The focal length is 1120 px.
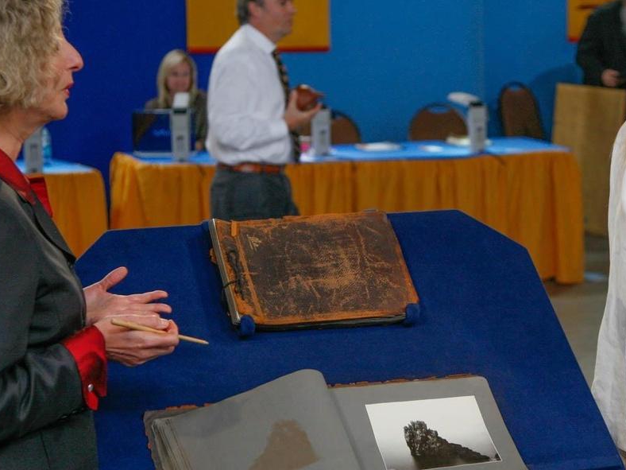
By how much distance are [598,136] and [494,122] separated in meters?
0.96

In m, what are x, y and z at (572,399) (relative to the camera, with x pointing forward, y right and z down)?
(1.66, 0.39, 0.25)

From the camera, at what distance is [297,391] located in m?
1.51

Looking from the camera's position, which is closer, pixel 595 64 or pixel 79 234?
pixel 79 234

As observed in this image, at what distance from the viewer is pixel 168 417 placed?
1.52 meters

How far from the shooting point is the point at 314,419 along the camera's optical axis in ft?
4.83

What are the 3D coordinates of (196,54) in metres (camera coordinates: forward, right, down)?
(6.78, -0.70, -1.08)

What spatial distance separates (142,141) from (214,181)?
3.95ft

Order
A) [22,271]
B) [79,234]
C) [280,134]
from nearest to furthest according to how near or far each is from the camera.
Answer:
[22,271], [280,134], [79,234]

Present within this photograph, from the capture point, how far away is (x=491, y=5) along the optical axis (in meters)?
7.61

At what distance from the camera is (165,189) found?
205 inches

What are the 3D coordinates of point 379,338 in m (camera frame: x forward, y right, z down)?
(1.69, 0.10, 0.16)

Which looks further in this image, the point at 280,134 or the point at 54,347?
the point at 280,134

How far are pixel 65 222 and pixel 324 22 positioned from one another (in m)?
2.55

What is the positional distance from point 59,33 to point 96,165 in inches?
212

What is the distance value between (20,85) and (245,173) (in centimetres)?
298

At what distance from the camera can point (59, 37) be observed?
1.39 metres

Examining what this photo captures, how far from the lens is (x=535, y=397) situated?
1652mm

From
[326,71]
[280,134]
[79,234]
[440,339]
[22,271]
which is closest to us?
[22,271]

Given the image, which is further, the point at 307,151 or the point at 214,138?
the point at 307,151

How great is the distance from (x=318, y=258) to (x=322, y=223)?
8 cm

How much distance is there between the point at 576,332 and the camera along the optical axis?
15.9 feet

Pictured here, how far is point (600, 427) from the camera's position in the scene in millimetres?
1620
